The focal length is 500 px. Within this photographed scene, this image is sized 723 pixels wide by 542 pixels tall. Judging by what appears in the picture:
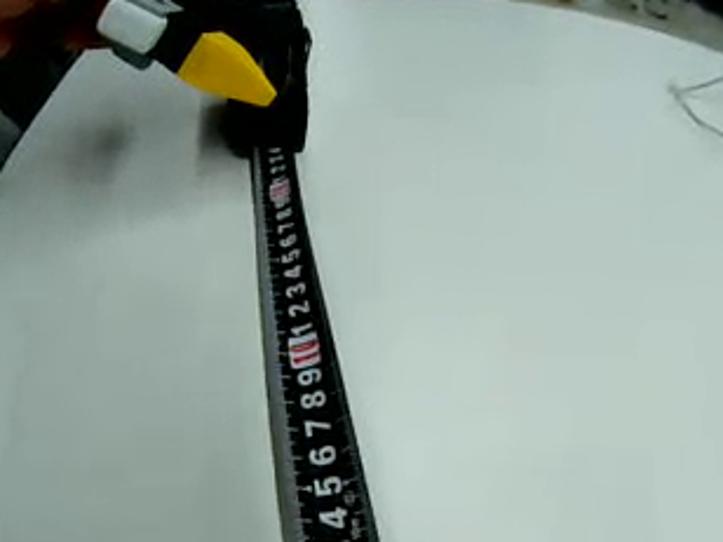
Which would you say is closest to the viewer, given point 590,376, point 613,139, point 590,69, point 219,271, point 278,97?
point 590,376

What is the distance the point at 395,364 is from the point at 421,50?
11.75 inches

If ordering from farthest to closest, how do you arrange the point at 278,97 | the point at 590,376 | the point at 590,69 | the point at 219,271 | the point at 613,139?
the point at 590,69
the point at 613,139
the point at 278,97
the point at 219,271
the point at 590,376

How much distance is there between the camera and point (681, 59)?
47.1cm

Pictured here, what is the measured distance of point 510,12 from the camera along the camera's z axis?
1.586 ft

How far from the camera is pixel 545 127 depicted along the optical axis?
29.6 centimetres

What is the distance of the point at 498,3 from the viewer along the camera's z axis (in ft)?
1.667

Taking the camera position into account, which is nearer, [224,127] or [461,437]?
[461,437]

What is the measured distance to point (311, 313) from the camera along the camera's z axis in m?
0.184

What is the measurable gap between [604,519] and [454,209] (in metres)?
0.150

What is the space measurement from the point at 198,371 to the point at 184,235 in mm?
76

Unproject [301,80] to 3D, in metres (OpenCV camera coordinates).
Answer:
(-0.032, -0.108, 0.263)

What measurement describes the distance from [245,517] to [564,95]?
345mm

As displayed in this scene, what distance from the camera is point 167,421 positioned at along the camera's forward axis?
15.4 centimetres

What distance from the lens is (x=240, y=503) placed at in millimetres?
136

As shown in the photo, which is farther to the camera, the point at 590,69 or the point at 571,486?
the point at 590,69

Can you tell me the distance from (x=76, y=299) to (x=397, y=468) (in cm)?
15.4

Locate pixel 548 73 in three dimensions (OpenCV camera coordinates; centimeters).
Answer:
(14.7, -16.5, 36.2)

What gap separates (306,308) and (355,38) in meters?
0.301

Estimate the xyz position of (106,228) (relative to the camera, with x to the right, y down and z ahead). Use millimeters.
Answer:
(-125, -26, 224)

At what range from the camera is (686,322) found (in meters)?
0.191

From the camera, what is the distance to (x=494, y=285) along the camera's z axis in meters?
0.200

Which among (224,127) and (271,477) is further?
(224,127)
